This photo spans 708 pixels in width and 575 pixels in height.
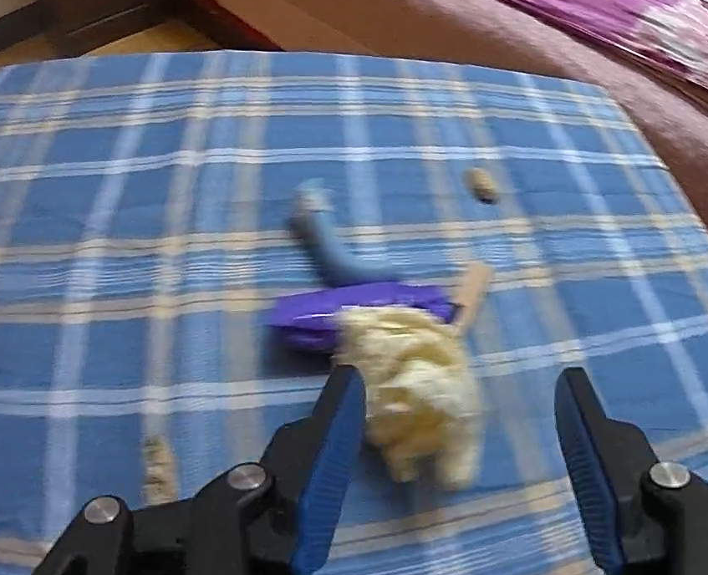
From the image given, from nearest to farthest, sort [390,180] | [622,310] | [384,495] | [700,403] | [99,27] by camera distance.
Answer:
[384,495]
[700,403]
[622,310]
[390,180]
[99,27]

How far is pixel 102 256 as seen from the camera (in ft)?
0.810

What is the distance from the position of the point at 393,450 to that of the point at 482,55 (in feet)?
2.438

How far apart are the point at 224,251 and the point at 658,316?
239 millimetres

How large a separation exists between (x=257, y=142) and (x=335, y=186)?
63 mm

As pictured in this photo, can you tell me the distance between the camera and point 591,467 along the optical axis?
81mm

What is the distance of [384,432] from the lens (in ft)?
0.608

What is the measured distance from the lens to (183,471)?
0.189 m

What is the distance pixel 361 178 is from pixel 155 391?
0.553ft

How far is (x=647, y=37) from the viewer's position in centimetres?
63.4

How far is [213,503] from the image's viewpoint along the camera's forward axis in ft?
0.249

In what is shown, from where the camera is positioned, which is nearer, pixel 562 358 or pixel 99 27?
pixel 562 358

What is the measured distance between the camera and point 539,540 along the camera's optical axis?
180mm

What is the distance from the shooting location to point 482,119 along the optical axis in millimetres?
351

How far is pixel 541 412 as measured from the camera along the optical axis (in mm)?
216

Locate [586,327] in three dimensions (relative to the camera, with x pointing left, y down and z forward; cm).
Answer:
(-11.9, 2.2, 24.6)

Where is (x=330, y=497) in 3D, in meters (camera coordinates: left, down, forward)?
(0.006, 0.038, 0.089)

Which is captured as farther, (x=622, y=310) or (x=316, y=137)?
(x=316, y=137)

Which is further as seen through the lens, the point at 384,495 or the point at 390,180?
the point at 390,180

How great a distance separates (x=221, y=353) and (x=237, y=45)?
132.4 centimetres

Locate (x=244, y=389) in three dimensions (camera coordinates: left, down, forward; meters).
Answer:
(0.048, 0.043, 0.214)

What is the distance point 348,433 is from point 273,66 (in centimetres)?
33.3

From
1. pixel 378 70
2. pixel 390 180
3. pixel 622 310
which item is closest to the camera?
pixel 622 310
